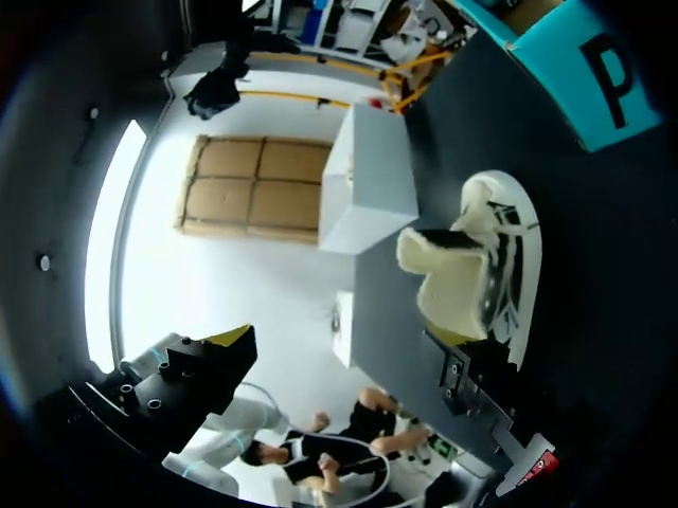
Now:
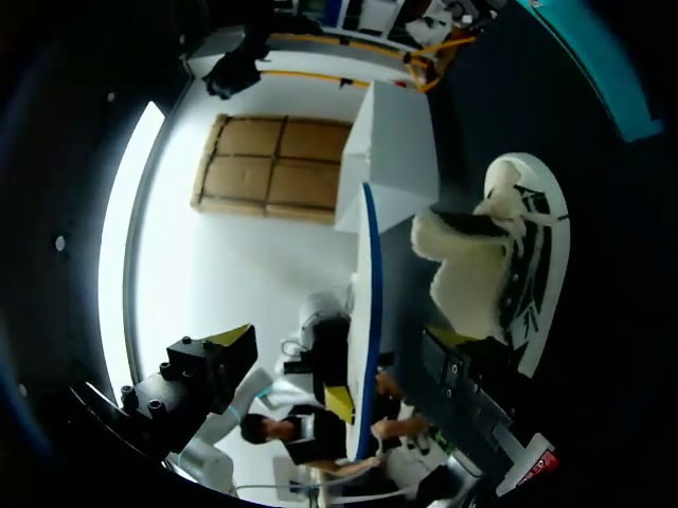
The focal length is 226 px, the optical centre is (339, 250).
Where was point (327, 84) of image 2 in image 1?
[305, 104]
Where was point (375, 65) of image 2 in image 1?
[351, 83]
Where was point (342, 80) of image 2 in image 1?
[319, 100]
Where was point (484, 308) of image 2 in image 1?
[467, 312]
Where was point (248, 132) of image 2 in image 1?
[228, 154]
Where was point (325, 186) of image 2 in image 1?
[305, 207]
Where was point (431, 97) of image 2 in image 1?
[408, 118]
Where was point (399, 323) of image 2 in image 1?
[388, 335]
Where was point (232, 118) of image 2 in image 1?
[212, 138]
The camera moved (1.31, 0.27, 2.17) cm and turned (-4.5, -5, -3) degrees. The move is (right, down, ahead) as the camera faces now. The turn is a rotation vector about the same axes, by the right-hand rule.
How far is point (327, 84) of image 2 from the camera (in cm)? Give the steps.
In image 1: (305, 104)
Lens distortion: too large to triangulate
Depth ≈ 160.6 cm
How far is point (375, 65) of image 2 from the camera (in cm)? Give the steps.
In image 1: (351, 83)
Lens distortion: too large to triangulate
Depth ≈ 142.6 cm
